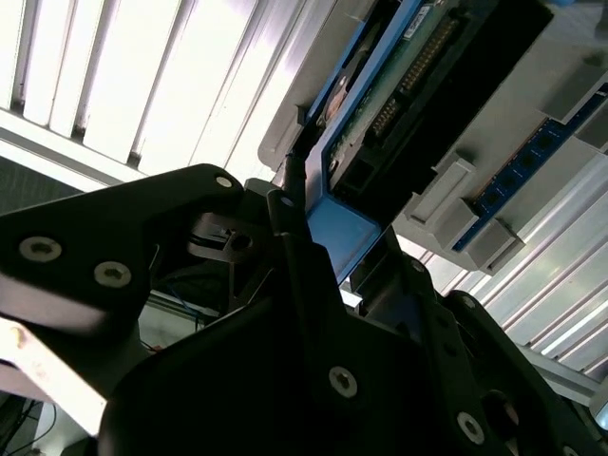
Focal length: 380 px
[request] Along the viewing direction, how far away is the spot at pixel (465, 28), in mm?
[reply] ~91mm.
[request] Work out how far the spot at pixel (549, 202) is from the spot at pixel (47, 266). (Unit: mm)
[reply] ~323mm.
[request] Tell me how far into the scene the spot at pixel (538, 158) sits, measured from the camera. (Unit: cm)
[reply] ~24cm.
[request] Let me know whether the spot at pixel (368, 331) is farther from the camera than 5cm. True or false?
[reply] True.
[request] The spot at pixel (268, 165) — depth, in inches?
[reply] ~10in.
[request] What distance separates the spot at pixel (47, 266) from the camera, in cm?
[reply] ~6cm.
